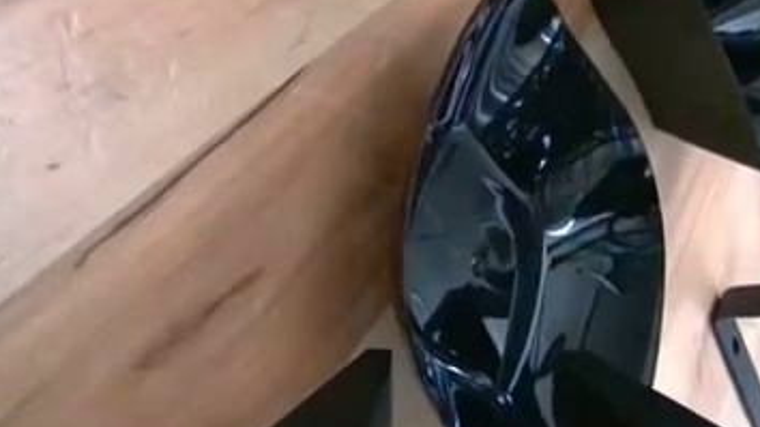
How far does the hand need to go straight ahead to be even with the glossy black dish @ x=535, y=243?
1.9 cm.
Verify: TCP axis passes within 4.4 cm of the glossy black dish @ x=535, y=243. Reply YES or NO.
YES.
